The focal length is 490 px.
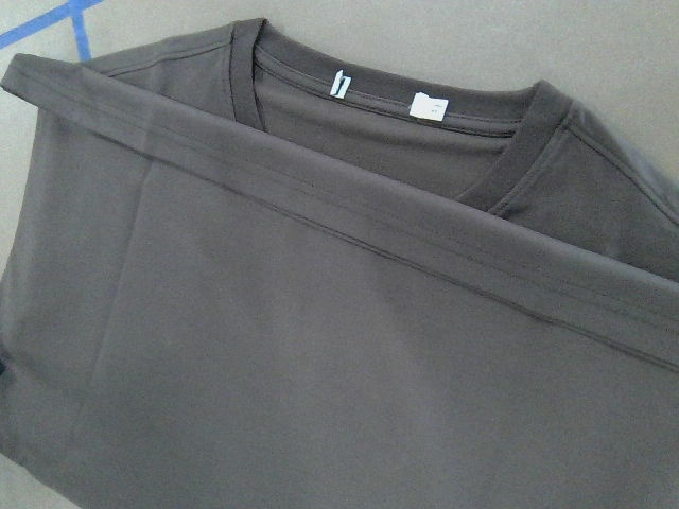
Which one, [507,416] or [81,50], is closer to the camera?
[507,416]

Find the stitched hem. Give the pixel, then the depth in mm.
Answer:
[370, 200], 287 mm

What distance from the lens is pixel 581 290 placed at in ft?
0.849

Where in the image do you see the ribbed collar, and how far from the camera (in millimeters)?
[510,175], 266 millimeters

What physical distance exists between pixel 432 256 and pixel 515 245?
0.147 feet

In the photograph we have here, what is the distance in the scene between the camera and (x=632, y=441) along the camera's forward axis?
255 mm

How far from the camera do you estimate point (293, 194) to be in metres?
0.301

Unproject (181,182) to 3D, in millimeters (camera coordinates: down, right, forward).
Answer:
(-46, -105, 325)

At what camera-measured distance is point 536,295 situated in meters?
0.265

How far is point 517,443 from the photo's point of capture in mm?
271

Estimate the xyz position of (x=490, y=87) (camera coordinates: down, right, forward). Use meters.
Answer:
(-0.090, 0.082, 0.267)

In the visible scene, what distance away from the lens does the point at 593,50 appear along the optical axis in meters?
0.252

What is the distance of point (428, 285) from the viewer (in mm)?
282

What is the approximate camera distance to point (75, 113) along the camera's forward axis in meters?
0.347

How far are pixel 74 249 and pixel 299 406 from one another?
7.81 inches

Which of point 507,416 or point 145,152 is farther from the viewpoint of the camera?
point 145,152

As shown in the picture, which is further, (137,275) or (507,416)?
(137,275)

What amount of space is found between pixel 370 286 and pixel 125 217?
0.587 ft

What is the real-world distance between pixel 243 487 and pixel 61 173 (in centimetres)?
25.4
